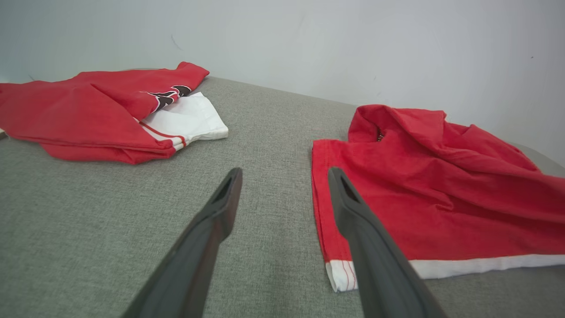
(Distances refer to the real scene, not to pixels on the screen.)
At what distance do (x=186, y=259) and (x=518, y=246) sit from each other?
0.283m

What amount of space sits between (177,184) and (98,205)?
0.058 meters

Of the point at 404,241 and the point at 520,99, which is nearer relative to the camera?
the point at 404,241

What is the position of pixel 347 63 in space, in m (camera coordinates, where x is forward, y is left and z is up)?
(0.556, -0.172, 0.233)

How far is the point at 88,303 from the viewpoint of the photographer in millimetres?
121

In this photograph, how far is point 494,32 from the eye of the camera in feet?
1.645

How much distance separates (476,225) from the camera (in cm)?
19.3

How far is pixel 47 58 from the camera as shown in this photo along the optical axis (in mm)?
562

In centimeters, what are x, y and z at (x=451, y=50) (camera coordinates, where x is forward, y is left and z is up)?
(52.9, -43.3, 26.2)

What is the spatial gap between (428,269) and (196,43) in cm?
61.8

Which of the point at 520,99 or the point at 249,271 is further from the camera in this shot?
the point at 520,99

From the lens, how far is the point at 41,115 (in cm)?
20.3

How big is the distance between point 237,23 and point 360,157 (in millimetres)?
465

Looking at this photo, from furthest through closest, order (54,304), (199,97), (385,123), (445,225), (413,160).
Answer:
(199,97), (385,123), (413,160), (445,225), (54,304)

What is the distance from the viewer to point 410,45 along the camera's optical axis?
1.730ft

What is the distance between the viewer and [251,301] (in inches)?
5.32

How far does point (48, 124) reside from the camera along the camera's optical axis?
19.1 cm

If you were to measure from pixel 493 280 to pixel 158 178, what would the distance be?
29.6cm

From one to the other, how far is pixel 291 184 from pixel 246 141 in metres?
0.077

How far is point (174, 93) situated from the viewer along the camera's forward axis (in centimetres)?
27.7

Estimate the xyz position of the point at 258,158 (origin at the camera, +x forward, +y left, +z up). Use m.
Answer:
(0.226, 0.024, -0.006)

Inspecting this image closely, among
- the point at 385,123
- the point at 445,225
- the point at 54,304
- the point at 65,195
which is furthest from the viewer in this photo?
the point at 385,123

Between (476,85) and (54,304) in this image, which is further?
(476,85)
